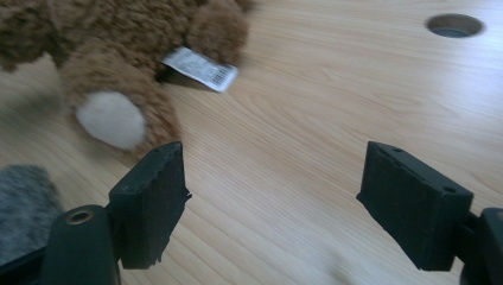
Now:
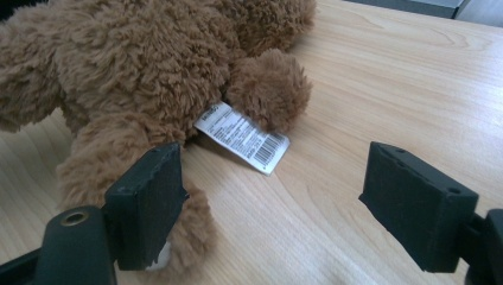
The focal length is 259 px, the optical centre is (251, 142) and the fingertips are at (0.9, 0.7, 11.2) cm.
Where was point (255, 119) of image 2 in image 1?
[209, 54]
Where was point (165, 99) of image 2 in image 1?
[136, 32]
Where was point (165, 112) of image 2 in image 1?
[137, 44]
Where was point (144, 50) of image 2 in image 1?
out of view
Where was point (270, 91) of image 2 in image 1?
[217, 27]
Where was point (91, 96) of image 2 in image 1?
[78, 31]
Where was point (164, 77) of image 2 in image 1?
[134, 16]
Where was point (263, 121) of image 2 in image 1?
[215, 53]
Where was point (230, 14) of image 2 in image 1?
out of view
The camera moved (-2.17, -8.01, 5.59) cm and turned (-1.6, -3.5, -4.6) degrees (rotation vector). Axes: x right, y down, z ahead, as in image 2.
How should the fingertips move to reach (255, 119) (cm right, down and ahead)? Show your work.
In image 1: (209, 54)
Lens distortion: small
Corrected for the turn = (209, 54) rotated by (1.6, 3.5, 4.6) degrees = (232, 44)
Shift in y = 44 - 119 = -75 px
Pixels from centre = 44 - 142 = -98 px
Depth = (focal length · move down - pixels from centre · move ahead) / shift = (259 · (-8.01) - (-98) · 5.59) / (-75) = (-2074.59 - (-547.82)) / (-75) = -1526.77 / (-75) = 20.4 cm
Right of the camera = (x - centre x) · depth / focal length = (255 - 251) · 20.4 / 259 = 0.3 cm
Down from the camera = (y - centre y) · depth / focal length = (119 - 142) · 20.4 / 259 = -1.8 cm
Offset = (right, down, depth) - fingertips = (0.3, -1.8, 20.4) - (0.9, 0.7, 11.2) = (-0.6, -2.5, 9.2) cm
Would the fingertips close on that exact spot? no
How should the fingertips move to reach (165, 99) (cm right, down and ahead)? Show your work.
In image 1: (136, 32)
Lens distortion: small
Corrected for the turn = (136, 32) rotated by (1.6, 3.5, 4.6) degrees = (162, 18)
Shift in y = 18 - 99 = -81 px
Pixels from centre = 18 - 142 = -124 px
Depth = (focal length · move down - pixels from centre · move ahead) / shift = (259 · (-8.01) - (-124) · 5.59) / (-81) = (-2074.59 - (-693.16)) / (-81) = -1381.43 / (-81) = 17.1 cm
Right of the camera = (x - centre x) · depth / focal length = (165 - 251) · 17.1 / 259 = -5.7 cm
Down from the camera = (y - centre y) · depth / focal length = (99 - 142) · 17.1 / 259 = -2.8 cm
Offset = (right, down, depth) - fingertips = (-5.7, -2.8, 17.1) - (0.9, 0.7, 11.2) = (-6.6, -3.5, 5.9) cm
Would the fingertips close on that exact spot? no
